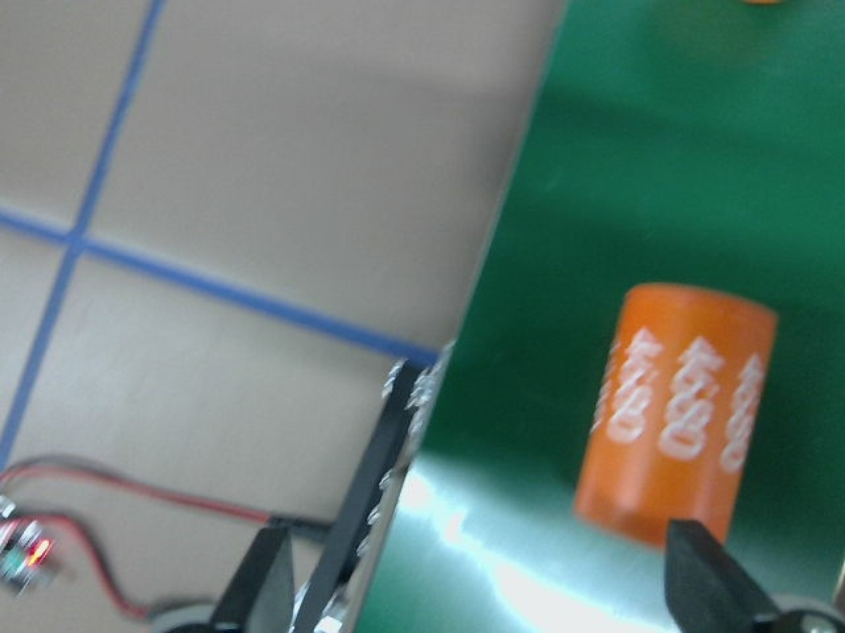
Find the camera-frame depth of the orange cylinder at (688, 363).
Approximately 0.188 metres.
